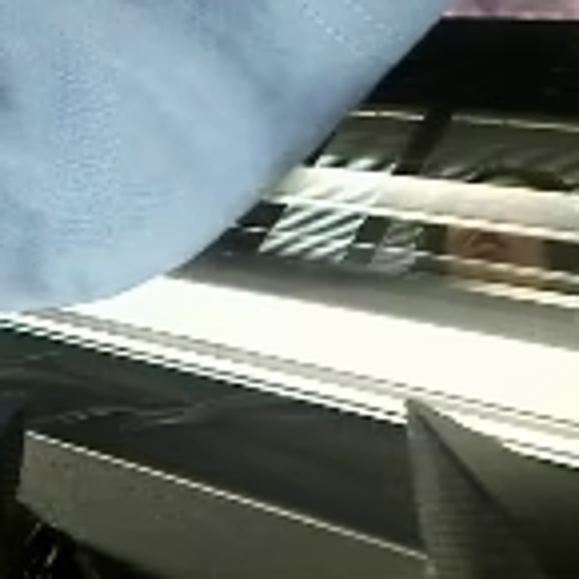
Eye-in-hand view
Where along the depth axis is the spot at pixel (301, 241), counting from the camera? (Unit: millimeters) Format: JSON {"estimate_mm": 238}
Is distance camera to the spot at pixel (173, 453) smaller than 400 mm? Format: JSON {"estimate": true}
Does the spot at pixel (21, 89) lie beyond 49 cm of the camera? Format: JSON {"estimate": false}
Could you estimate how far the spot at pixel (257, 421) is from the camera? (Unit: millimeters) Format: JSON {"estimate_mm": 282}
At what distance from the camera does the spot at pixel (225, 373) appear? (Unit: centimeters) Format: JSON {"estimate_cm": 29.2}
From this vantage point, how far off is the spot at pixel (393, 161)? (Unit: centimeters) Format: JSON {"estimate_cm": 20.8}
